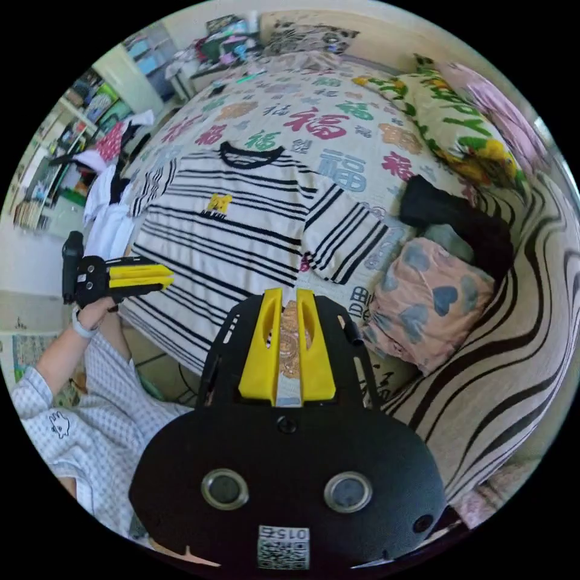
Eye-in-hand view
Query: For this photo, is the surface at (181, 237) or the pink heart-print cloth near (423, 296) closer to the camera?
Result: Pretty sure it's the pink heart-print cloth near (423, 296).
